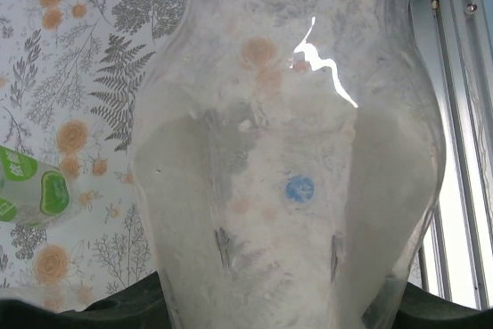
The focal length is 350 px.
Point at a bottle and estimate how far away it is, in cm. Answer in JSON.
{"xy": [31, 189], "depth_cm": 31.8}
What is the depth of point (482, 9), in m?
0.358
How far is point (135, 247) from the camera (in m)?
0.362
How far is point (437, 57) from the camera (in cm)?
35.5
